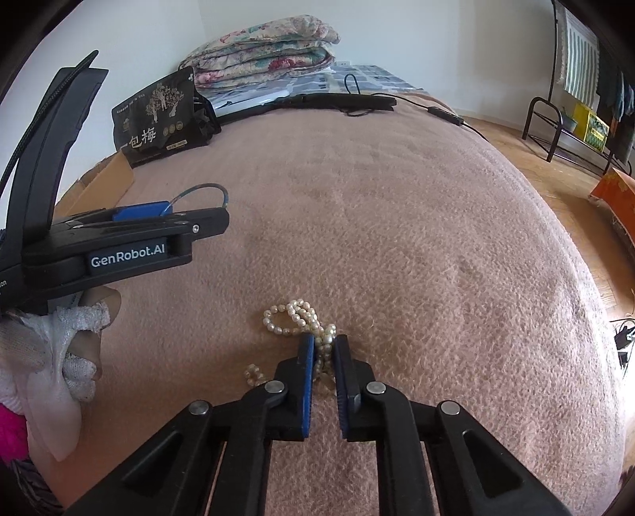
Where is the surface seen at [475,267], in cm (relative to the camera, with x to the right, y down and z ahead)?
(10.6, -0.6, 14.1)

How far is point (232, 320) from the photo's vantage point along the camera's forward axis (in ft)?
0.46

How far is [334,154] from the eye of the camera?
0.24 metres

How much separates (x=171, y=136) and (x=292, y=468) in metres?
0.47

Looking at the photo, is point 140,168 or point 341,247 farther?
point 140,168

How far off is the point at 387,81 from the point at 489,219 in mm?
802

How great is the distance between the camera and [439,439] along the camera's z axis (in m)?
0.05

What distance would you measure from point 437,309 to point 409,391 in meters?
0.05

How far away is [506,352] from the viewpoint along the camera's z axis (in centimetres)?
10.4

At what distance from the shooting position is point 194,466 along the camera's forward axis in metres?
0.04

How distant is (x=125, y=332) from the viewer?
0.14 metres

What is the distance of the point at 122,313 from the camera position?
0.15 metres

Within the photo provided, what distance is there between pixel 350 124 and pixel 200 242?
0.27m

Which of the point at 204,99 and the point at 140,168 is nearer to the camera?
the point at 204,99

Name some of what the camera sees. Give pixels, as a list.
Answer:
- white pearl necklace (296, 318)

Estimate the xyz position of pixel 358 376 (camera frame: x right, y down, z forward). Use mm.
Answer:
(15, 37, 84)

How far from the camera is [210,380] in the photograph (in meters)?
0.12
